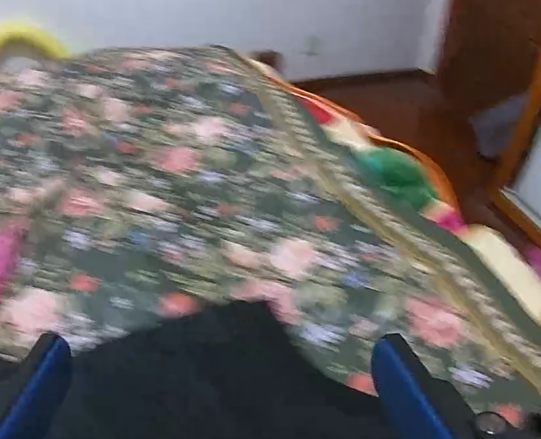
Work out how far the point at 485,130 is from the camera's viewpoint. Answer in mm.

It's 1672 millimeters away.

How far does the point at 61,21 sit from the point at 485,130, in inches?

It comes to 71.4 inches.

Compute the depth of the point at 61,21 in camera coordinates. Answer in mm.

The camera is 1170 millimeters from the point at 61,21.

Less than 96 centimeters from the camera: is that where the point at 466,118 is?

nope

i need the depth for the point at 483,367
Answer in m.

The point at 483,367 sits about 0.298 meters away.

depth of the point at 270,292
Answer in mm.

378 millimeters from the camera.

